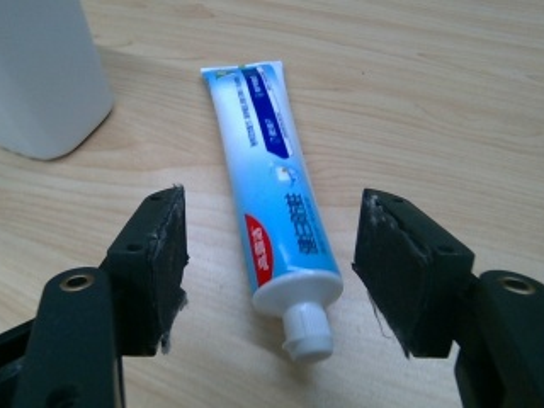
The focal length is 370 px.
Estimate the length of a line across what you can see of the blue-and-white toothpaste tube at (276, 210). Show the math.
Actual size ≈ 3.5 cm
Edge pixels: (238, 219), (314, 202)
Apparent size = √((314 − 238)² + (219 − 202)²) = 78 px
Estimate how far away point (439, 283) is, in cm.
7.3
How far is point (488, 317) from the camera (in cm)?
6.4
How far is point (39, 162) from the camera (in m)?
0.224
